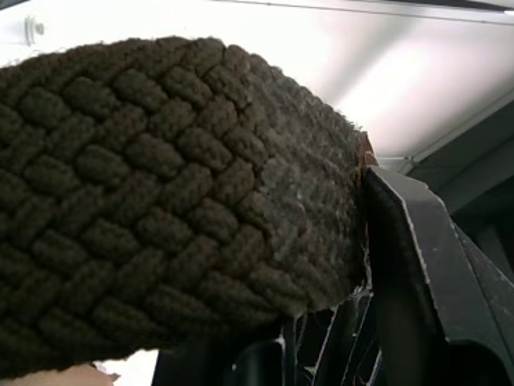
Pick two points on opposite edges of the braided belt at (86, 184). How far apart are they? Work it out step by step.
Physical size ≈ 3.6 cm
Endpoints: (60, 52), (120, 356)
Size in the image = sqrt((120 - 60)^2 + (356 - 52)^2) = 310 px
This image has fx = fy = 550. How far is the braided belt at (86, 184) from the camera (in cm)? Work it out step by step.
Depth = focal length * physical size / size in the image = 550 * 3.6 / 310 = 6.4 cm
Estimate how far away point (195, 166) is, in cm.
6.2
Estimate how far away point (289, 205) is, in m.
0.067
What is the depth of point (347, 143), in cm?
8.7
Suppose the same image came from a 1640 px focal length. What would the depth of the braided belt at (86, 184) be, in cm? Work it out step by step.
Depth = focal length * physical size / size in the image = 1640 * 3.6 / 310 = 19.0 cm
